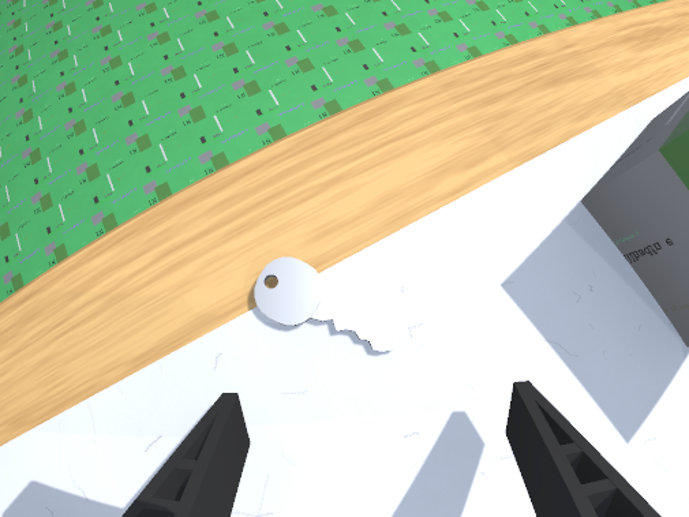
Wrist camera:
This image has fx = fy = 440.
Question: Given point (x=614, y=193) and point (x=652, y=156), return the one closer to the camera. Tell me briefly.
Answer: I'd say point (x=652, y=156).

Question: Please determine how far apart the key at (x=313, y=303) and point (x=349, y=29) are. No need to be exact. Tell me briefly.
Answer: They're about 122cm apart.

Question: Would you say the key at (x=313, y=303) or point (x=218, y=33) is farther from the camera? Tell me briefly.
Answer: Farther: point (x=218, y=33)

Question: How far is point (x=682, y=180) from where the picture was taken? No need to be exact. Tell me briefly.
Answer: The depth is 9cm.

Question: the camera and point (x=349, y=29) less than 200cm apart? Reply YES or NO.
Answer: YES

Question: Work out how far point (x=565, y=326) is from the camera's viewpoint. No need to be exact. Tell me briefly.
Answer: Estimated at 13cm.

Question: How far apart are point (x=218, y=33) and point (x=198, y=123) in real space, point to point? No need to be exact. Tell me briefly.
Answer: Looks like 31cm.

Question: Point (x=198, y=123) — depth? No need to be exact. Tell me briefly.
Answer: 104cm, roughly.

